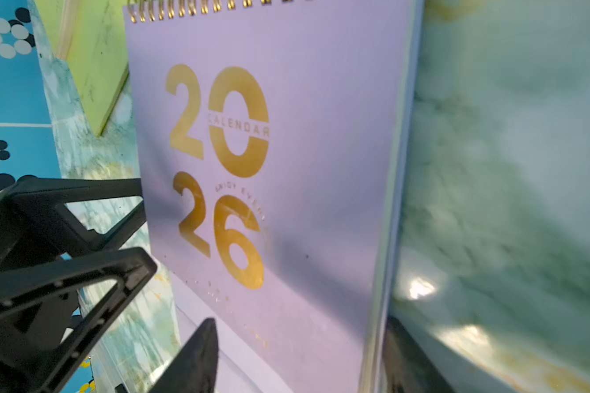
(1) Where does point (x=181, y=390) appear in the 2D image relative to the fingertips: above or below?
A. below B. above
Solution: A
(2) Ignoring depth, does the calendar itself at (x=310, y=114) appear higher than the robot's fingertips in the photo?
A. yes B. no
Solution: A
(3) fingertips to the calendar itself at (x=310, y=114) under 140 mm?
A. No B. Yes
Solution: B
